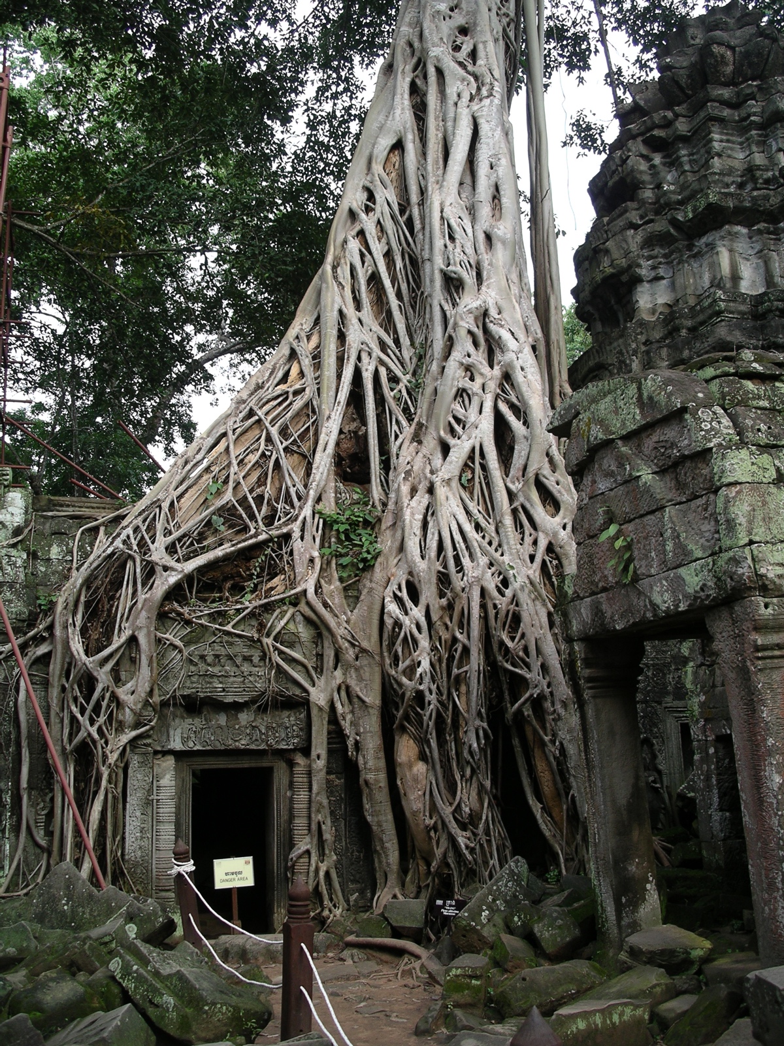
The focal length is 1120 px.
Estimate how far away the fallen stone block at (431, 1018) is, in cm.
720.0
